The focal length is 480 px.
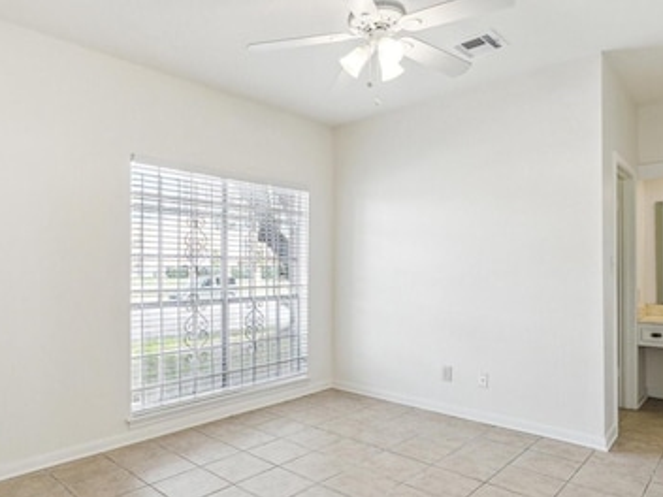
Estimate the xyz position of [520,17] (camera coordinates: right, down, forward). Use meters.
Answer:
(1.08, -1.33, 2.91)

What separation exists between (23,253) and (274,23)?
2037 millimetres

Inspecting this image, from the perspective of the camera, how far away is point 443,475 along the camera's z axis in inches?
113

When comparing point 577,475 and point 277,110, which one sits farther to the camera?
point 277,110

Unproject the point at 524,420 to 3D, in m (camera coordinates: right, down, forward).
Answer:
(1.44, 1.30, 3.67)

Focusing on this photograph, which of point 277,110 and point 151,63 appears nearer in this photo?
point 151,63

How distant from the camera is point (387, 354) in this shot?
14.9 ft

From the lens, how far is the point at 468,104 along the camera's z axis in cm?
408

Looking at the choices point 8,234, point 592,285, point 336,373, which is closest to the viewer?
point 8,234

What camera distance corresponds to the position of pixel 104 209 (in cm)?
324

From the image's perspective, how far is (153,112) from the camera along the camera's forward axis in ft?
11.6

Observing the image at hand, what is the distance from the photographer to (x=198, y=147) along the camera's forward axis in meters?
3.81

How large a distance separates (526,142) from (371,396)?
2592 mm

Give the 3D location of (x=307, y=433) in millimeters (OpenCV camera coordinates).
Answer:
(-187, 1384, 3546)

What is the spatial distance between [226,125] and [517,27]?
7.37 ft

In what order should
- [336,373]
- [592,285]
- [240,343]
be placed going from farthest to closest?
[336,373], [240,343], [592,285]

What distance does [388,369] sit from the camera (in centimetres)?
450

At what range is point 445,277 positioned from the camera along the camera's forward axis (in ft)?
13.7

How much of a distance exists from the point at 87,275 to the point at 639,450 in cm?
387

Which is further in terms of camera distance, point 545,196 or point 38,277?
point 545,196

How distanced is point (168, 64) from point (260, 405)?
2.85 m

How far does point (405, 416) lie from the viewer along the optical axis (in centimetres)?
399

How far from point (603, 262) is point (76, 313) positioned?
11.6 ft
